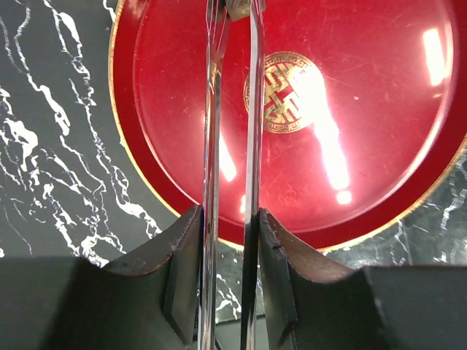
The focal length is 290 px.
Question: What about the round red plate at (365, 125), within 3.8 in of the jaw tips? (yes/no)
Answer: no

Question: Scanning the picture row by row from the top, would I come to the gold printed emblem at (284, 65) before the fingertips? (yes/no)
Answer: yes

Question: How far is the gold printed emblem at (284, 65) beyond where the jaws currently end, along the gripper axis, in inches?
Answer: 5.9 in

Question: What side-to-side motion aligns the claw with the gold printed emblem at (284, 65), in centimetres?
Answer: 4.4 cm right

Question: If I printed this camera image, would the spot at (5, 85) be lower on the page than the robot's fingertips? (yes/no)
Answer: no

